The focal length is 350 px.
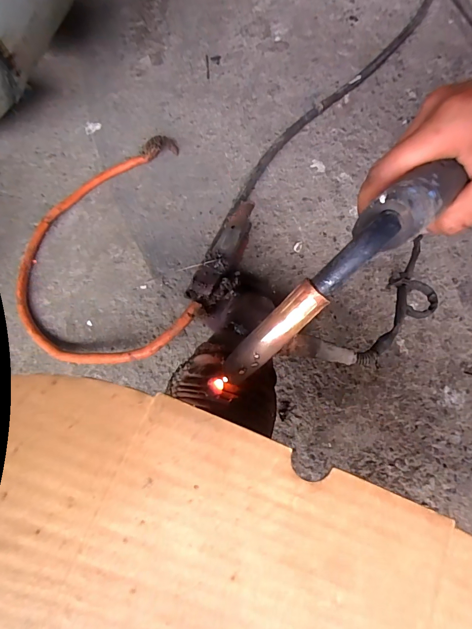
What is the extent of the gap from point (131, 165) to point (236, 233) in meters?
0.220

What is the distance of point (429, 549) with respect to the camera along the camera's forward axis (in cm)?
15.1

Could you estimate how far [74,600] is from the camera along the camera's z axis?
0.120m

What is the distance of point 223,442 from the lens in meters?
0.143

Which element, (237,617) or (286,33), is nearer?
(237,617)

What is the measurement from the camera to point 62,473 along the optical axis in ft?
0.416

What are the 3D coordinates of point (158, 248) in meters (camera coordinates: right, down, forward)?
(-0.098, -0.083, 0.441)

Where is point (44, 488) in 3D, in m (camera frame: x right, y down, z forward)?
(-0.068, 0.062, 0.124)

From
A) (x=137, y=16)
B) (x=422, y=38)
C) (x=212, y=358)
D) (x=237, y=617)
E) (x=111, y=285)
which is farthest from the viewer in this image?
(x=137, y=16)

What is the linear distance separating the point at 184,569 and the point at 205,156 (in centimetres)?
50.2

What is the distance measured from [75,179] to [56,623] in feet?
1.688

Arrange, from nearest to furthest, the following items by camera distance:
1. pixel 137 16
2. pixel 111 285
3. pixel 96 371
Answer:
pixel 96 371, pixel 111 285, pixel 137 16

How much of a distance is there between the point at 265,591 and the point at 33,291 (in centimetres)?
41.2

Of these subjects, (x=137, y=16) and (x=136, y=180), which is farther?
(x=137, y=16)

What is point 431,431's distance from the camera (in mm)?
339

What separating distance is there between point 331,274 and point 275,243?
268 millimetres

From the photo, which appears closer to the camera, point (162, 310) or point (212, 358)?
point (212, 358)

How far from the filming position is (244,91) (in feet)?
1.820

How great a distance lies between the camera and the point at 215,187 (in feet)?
1.578

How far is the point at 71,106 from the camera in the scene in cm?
56.4

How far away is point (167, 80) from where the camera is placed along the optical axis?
58.2cm

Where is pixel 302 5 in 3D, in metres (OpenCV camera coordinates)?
(0.125, -0.577, 0.651)

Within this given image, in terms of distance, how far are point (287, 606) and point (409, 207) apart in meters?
0.186
